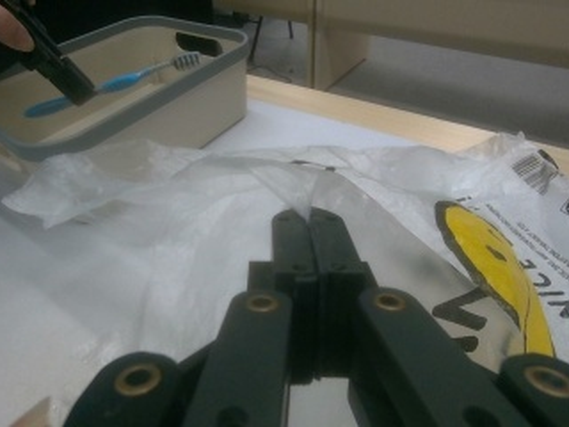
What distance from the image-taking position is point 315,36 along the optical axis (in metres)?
1.725

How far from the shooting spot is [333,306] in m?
0.078

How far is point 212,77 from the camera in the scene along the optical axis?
38.6 cm

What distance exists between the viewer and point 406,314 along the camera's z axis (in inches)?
2.65

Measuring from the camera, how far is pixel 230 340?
0.197 feet

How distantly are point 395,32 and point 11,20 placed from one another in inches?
60.88

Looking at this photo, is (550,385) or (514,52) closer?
(550,385)

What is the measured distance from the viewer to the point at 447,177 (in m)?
0.308

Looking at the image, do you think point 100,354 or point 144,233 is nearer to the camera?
point 100,354

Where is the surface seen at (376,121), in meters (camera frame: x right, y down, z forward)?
(0.112, -0.112, 0.478)

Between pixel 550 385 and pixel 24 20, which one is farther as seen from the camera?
pixel 24 20

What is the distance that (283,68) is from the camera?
2199 mm

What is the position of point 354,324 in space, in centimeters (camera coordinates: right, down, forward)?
(1.3, 2.1, 7.4)

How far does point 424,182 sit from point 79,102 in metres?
0.328

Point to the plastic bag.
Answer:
[187,221]

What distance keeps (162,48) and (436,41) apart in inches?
51.99

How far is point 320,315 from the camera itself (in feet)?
0.258

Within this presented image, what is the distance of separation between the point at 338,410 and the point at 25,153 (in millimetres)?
281
